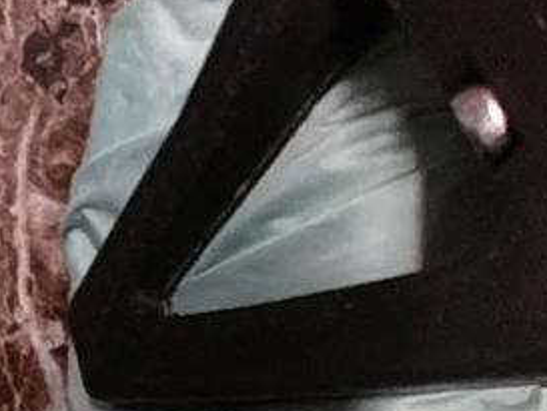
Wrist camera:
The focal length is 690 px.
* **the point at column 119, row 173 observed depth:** 10 cm
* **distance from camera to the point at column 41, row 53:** 11 cm
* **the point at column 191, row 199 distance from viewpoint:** 8 cm
